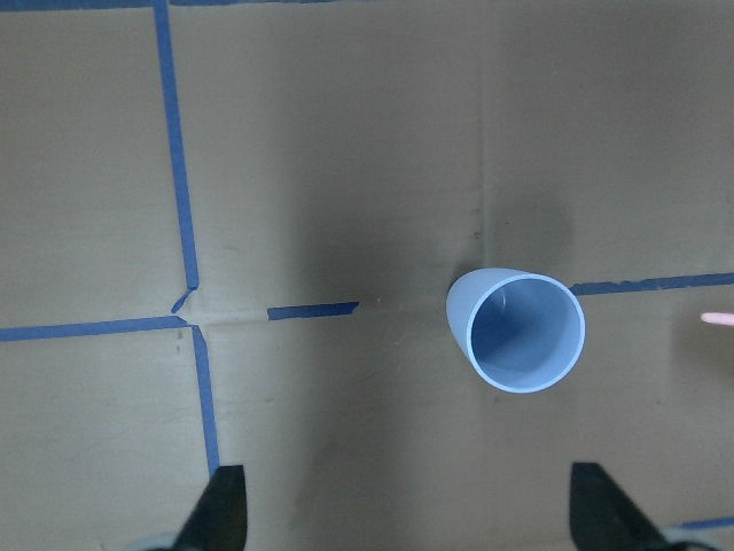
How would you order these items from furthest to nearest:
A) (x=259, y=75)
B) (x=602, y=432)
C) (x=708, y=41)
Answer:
(x=602, y=432), (x=708, y=41), (x=259, y=75)

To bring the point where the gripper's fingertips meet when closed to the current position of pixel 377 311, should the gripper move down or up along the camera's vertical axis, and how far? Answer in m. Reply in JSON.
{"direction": "up", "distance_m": 0.028}

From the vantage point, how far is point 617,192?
0.439 metres

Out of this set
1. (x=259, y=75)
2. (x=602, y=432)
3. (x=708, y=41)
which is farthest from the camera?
(x=602, y=432)

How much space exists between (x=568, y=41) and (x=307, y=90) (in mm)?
207

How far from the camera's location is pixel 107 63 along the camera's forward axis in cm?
38.5

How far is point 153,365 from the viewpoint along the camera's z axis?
426 mm

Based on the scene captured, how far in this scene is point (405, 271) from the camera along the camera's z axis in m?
0.433

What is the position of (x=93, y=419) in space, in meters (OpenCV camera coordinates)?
(-0.225, 0.117, 0.429)

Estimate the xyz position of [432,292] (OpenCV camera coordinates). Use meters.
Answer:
(0.050, 0.014, 0.438)

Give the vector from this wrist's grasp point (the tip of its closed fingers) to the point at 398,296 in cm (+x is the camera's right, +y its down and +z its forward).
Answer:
(1.0, -4.0, 27.5)

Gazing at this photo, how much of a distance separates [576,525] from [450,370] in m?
0.310

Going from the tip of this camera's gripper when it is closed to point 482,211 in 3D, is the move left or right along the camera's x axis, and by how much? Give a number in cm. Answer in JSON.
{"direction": "right", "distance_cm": 7.8}

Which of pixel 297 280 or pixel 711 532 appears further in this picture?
pixel 711 532

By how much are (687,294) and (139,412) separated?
1.556ft

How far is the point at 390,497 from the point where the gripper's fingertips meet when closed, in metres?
0.335

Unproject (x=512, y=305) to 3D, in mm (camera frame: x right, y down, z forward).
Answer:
(115, 26, 437)

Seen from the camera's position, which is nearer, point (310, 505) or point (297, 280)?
point (297, 280)

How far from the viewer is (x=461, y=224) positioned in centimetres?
43.1

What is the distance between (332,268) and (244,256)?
6.9 cm

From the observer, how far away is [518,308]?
1.409ft

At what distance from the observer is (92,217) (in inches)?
15.84

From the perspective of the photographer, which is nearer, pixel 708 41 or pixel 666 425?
pixel 708 41

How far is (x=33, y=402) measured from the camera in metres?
0.422

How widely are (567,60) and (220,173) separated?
284 mm

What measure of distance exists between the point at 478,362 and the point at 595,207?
0.170 m

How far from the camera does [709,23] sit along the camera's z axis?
42.2 cm
